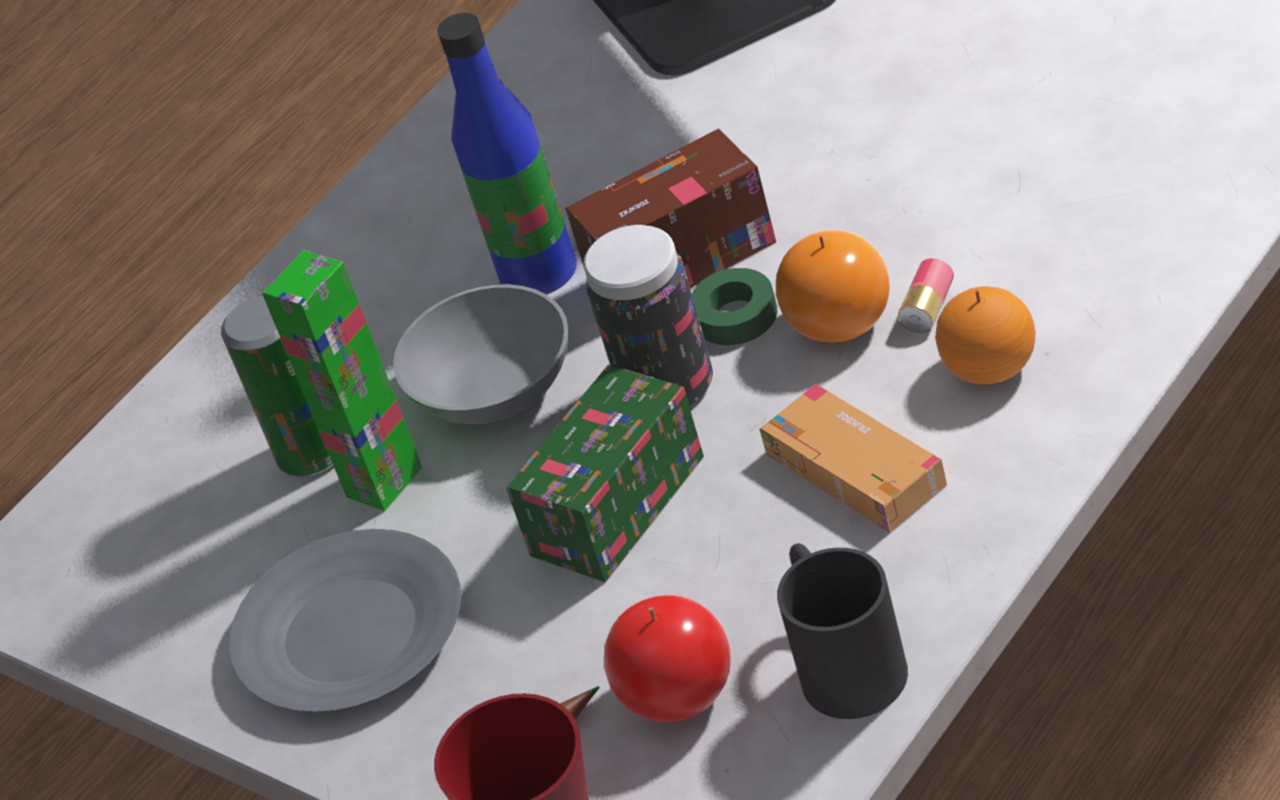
**Depth estimate for the battery located at [926, 295], please. I need it in meters. Return JSON.**
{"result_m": 2.08}

**Estimate the camera's range to the box located at [343, 379]. I need it in meters. Return JSON.**
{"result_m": 2.00}

**How much distance separates the camera from the jar located at [647, 308]? I need it in meters. Return JSON.**
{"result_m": 2.01}

